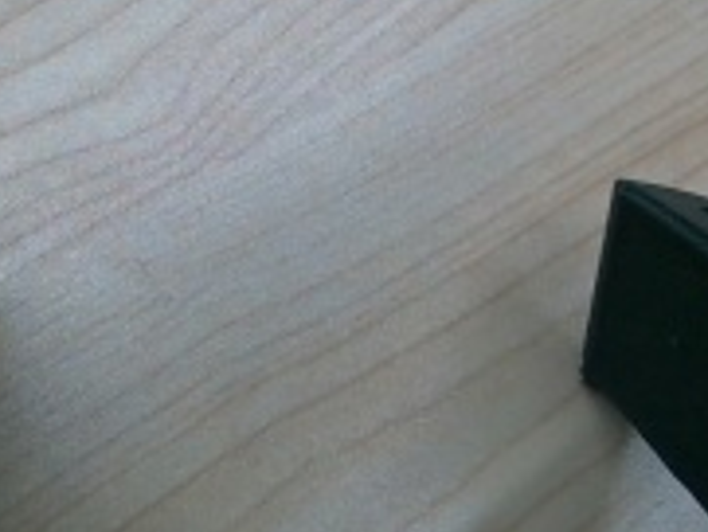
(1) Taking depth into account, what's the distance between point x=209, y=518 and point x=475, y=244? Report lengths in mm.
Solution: Approximately 47 mm.
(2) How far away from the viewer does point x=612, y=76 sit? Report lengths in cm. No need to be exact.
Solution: Approximately 13 cm.
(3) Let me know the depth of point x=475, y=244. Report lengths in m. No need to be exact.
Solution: Approximately 0.11 m.
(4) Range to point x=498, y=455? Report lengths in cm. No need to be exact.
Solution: Approximately 10 cm.
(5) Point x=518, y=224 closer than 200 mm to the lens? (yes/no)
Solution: Yes.
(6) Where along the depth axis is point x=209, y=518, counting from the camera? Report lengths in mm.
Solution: Approximately 93 mm.
